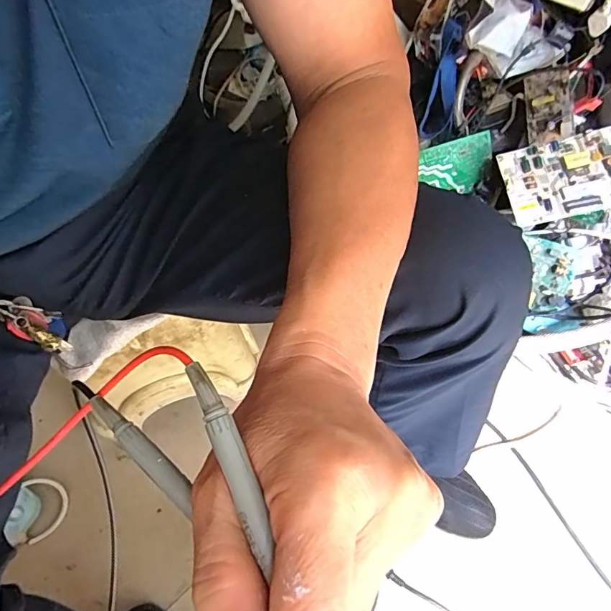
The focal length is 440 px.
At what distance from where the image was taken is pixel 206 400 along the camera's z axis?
160 mm

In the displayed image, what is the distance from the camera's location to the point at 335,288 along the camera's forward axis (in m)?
0.229

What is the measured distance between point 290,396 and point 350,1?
0.786 ft

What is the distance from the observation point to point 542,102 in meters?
0.757

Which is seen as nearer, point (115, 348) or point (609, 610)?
point (115, 348)

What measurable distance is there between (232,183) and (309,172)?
0.120 m

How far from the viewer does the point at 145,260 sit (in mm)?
427

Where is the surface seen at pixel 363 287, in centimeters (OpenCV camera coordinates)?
(3.2, -1.0, 24.1)

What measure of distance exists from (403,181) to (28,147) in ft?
0.736

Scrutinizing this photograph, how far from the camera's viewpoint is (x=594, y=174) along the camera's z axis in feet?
2.363

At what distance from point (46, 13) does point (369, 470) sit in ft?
0.811

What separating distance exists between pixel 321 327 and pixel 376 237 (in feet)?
0.231

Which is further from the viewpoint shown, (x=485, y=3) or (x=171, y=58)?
(x=485, y=3)

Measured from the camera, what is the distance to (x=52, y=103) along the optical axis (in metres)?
0.247

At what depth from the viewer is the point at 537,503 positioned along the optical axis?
687 mm

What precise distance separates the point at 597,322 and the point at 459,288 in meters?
0.639

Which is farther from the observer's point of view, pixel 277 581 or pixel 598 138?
pixel 598 138

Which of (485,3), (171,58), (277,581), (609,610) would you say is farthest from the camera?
(485,3)

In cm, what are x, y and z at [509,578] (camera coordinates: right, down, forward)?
(34.0, 45.5, 70.4)

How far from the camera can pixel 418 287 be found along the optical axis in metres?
0.293

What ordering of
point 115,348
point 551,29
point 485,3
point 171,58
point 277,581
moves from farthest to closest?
point 551,29, point 485,3, point 115,348, point 171,58, point 277,581

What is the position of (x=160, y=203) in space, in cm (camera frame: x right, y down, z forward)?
(-13.1, -9.2, 41.1)

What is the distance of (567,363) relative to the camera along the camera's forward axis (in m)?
0.777
